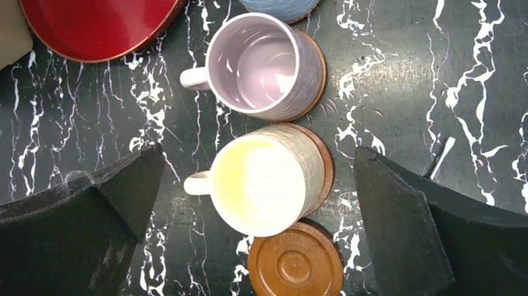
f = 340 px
Query: 17 cm forward along the gripper axis — would that still leave it short of the cream mug at 258,187? (Y/N)
Result: N
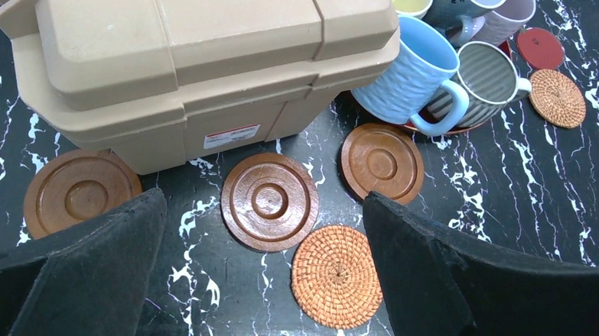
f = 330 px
Query: 20 cm forward along the gripper axis — would that still leave it short of the tan case at 180,61? (Y/N)
Result: N
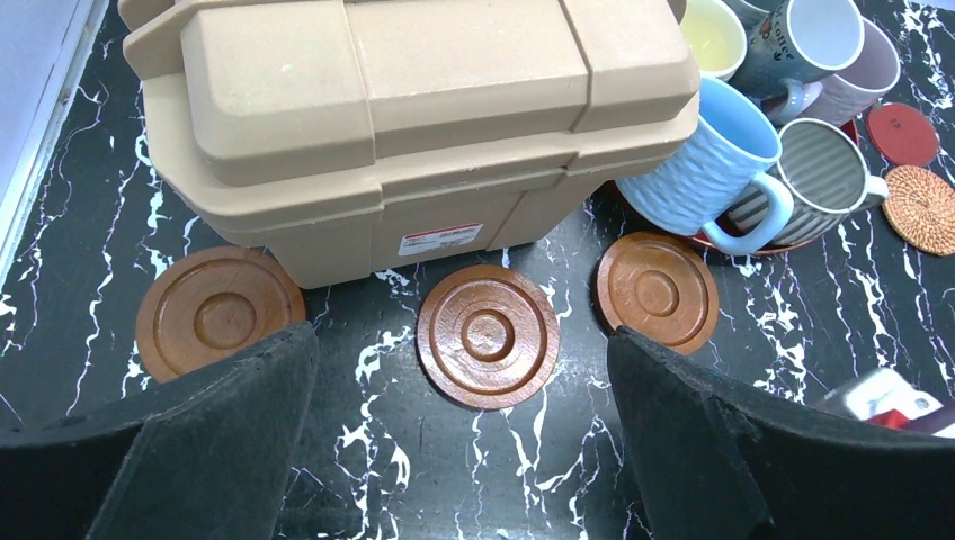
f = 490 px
Query: 4 cm forward along the gripper axis — would that still leave it short of the tan case at 393,111? (Y/N)
Result: Y
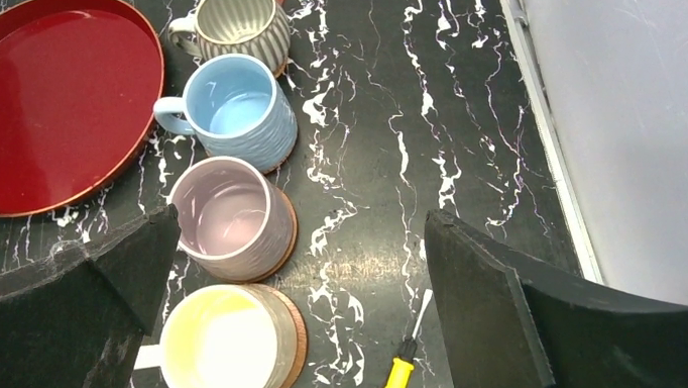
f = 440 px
Query: 6.8 cm forward along the gripper axis — would that still leave it short of the lilac cup at 224,213? (Y/N)
Result: Y
